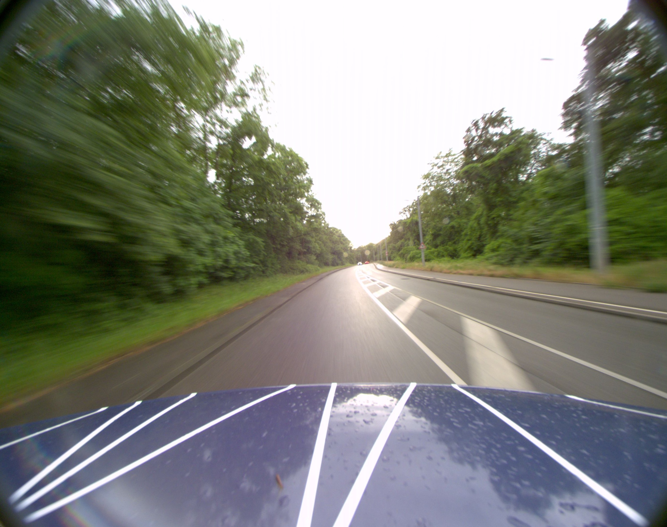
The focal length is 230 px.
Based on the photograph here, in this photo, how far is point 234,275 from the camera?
15.4 meters

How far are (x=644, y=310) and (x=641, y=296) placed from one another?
1946mm

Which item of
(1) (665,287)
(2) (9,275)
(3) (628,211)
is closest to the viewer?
(2) (9,275)

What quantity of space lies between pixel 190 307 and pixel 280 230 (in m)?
11.2

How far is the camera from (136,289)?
7984 millimetres

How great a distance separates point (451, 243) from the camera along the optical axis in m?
33.9

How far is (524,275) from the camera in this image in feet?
40.2

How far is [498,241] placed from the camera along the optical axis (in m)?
23.3

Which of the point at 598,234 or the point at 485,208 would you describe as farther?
the point at 485,208

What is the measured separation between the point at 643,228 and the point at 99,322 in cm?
1981

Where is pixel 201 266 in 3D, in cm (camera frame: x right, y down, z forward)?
(-566, 1, 996)

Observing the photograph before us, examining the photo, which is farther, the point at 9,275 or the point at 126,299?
the point at 126,299

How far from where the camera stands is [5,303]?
4.59 m

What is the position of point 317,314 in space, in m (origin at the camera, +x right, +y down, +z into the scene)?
(-0.57, 1.62, 7.77)

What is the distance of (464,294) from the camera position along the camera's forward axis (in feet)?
34.5

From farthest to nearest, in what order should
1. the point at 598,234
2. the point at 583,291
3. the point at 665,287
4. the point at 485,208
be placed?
the point at 485,208 > the point at 598,234 > the point at 583,291 > the point at 665,287

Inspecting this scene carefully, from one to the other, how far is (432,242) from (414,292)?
26123 millimetres

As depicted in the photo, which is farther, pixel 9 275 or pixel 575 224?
pixel 575 224

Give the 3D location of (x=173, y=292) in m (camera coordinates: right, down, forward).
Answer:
(-6.65, 1.10, 9.62)

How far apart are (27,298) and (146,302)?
3563 millimetres

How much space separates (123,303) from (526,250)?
72.8 feet

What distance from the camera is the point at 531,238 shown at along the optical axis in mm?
16184

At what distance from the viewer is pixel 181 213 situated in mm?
9873
